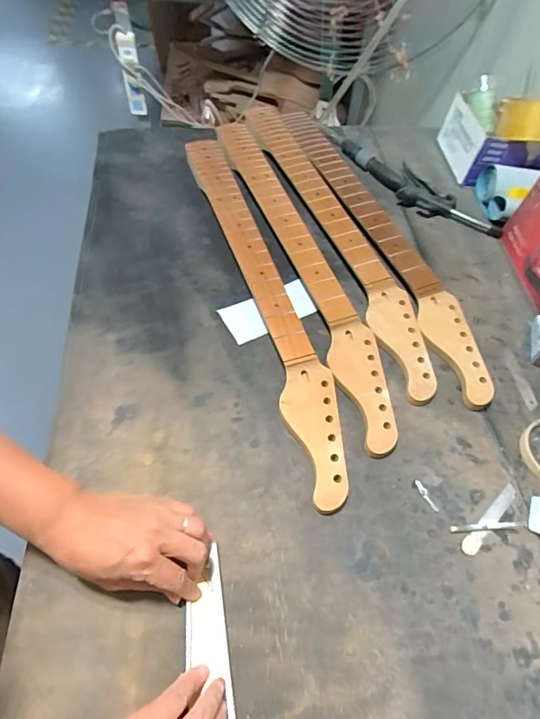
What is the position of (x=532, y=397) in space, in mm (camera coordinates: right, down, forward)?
(342, 50, 548)

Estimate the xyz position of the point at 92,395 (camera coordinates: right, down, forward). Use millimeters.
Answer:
(-211, 45, 526)

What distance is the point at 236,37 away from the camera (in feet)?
5.723

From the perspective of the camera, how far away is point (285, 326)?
56.6 cm

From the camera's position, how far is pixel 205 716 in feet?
1.066

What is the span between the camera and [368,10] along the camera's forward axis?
1004 mm

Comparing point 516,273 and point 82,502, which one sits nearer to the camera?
point 82,502

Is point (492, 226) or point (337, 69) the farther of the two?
point (337, 69)

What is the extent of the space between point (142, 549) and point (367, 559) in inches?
9.01

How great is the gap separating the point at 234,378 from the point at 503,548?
14.17 inches

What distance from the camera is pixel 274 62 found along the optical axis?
5.573 ft

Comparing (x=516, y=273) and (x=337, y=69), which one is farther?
(x=337, y=69)

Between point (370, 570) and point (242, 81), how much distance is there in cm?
193.7

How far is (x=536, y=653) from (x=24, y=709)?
460 mm

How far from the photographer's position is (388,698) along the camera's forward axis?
37.0 cm

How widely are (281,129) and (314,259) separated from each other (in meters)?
0.334

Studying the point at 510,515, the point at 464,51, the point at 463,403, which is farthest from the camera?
the point at 464,51

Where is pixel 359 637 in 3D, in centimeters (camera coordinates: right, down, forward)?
(8.5, 26.5, 39.6)

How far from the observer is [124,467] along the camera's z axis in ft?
1.580

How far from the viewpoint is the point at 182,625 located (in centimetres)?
40.4

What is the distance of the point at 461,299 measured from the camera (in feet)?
2.083

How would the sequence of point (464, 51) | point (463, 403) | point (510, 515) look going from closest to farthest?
point (510, 515), point (463, 403), point (464, 51)

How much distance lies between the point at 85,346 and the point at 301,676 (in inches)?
17.43
